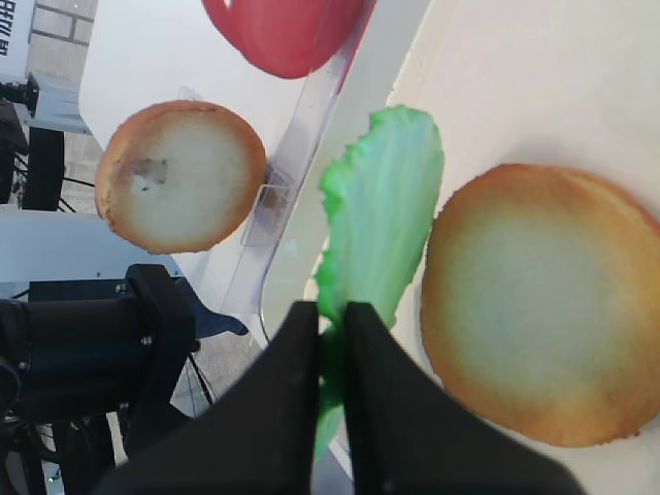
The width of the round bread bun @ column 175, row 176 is 9 centimetres.
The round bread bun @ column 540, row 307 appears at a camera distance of 18 centimetres.
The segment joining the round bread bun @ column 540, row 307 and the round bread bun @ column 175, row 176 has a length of 20 centimetres.
